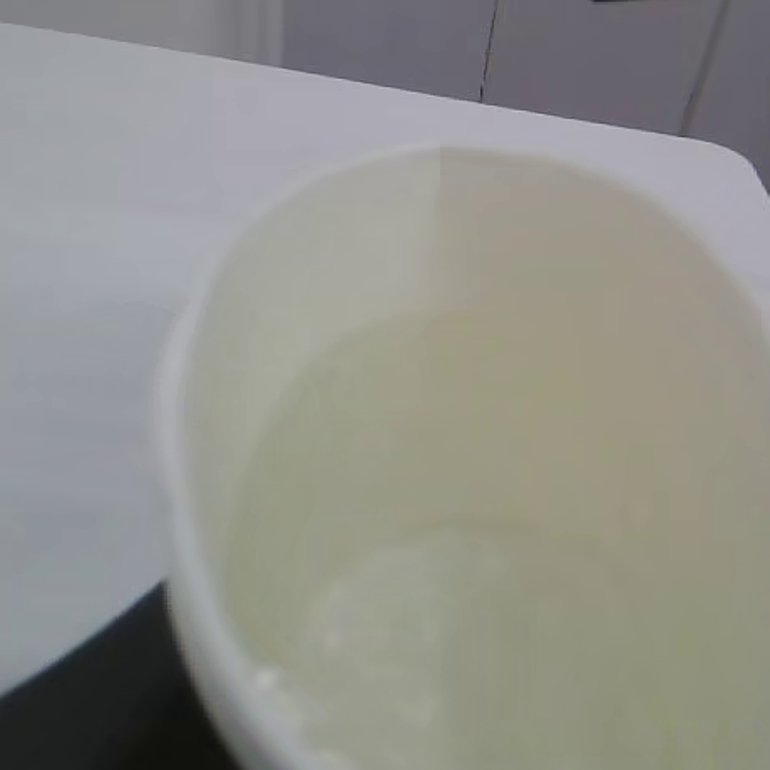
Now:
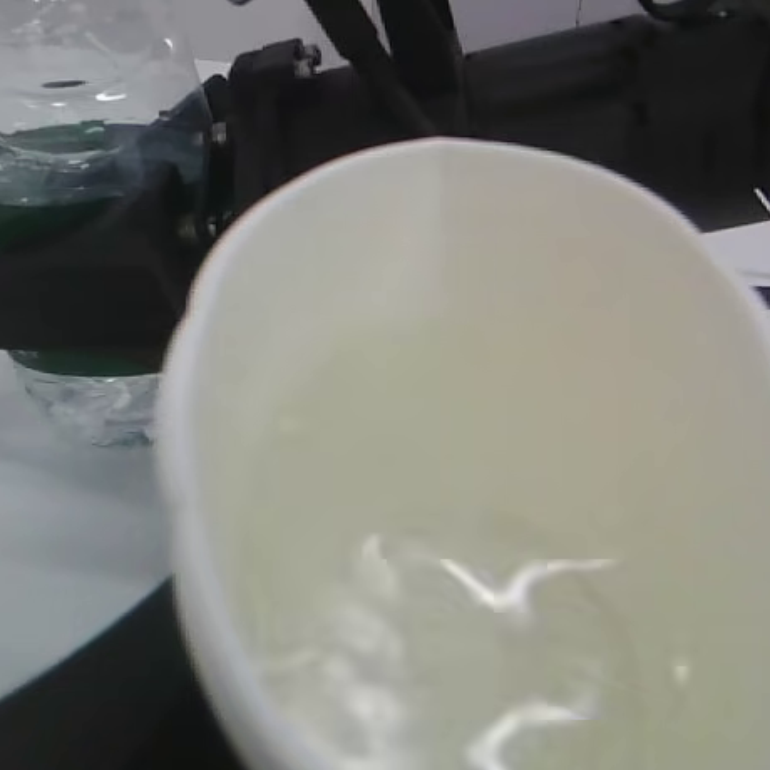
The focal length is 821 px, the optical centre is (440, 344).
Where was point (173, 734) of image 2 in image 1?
on the gripper
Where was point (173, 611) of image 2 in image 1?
on the gripper
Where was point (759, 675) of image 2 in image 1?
on the gripper
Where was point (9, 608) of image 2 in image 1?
out of view
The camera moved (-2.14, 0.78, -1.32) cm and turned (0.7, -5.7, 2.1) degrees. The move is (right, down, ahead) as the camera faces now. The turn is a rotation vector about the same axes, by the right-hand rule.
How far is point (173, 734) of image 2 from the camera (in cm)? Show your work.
Match in image 1: it moves with the camera, so can't triangulate
Depth by eye ≈ 8.2 cm
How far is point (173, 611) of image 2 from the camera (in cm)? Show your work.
Match in image 1: it moves with the camera, so can't triangulate
Depth by eye ≈ 8.6 cm
